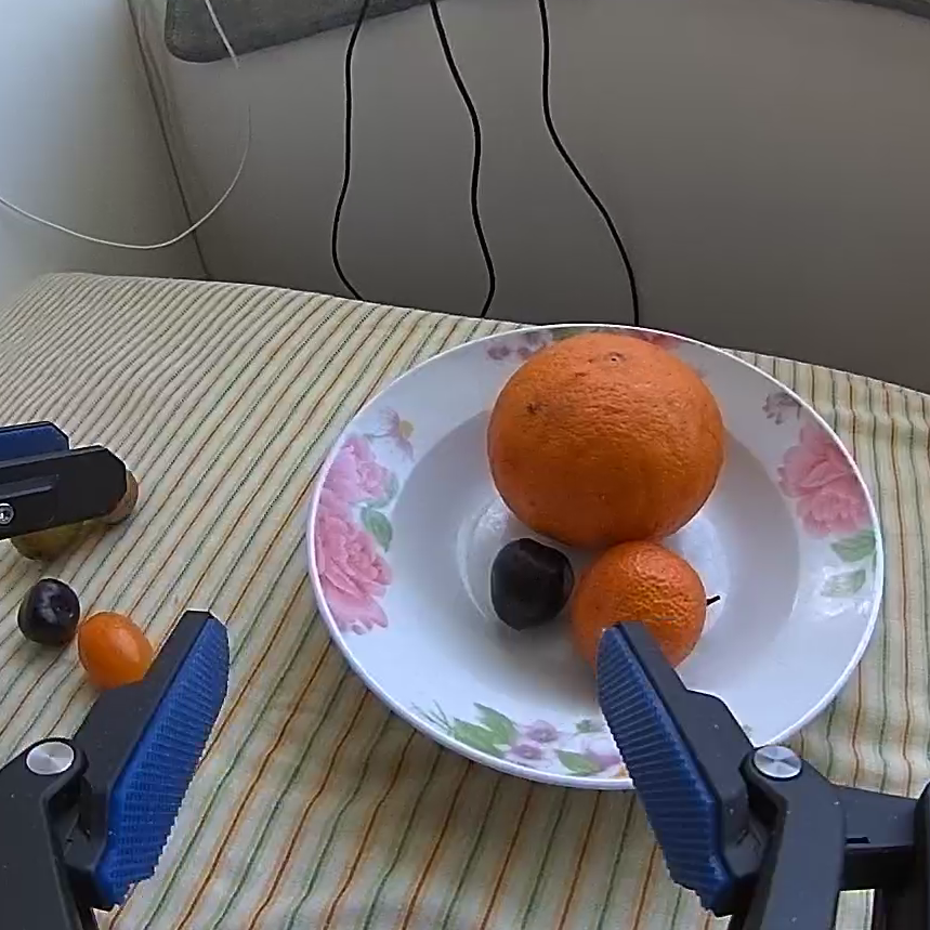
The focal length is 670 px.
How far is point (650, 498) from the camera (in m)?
0.167
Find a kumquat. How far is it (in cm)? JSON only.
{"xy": [115, 647], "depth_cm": 18.8}
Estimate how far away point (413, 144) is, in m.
0.423
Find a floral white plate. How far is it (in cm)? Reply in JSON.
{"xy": [825, 529], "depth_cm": 17.7}
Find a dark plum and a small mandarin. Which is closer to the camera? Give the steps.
Dark plum: pixel (529, 583), depth ≈ 18.5 cm
Small mandarin: pixel (636, 600), depth ≈ 15.6 cm
Depths: 15.6 < 18.5
Answer: small mandarin
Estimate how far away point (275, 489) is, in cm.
25.3
